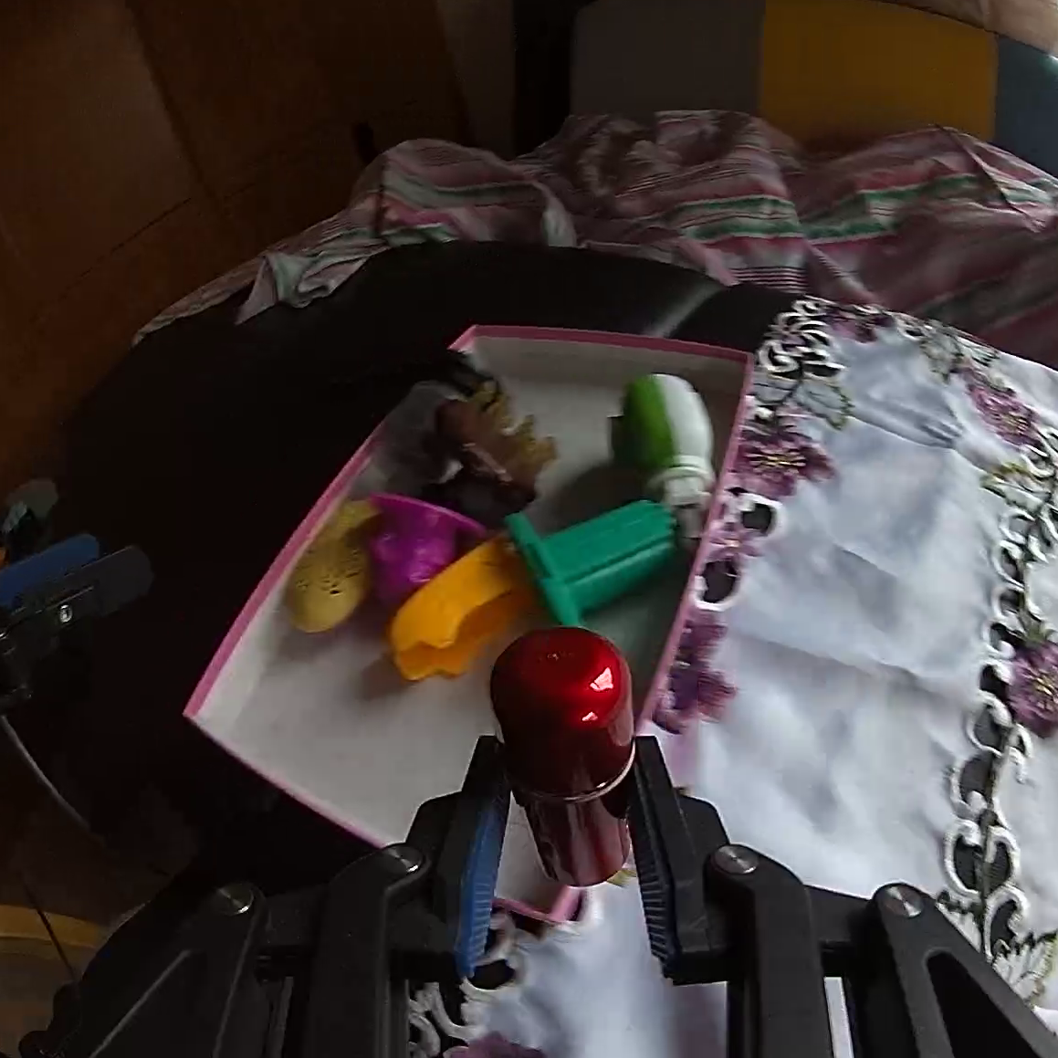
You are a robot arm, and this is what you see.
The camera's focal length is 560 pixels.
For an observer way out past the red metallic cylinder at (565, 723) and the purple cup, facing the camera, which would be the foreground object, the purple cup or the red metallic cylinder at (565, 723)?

The purple cup.

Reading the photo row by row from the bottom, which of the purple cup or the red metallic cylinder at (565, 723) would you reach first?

The red metallic cylinder.

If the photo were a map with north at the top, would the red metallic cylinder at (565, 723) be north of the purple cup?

No.

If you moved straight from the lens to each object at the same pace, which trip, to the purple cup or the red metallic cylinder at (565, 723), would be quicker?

The red metallic cylinder.

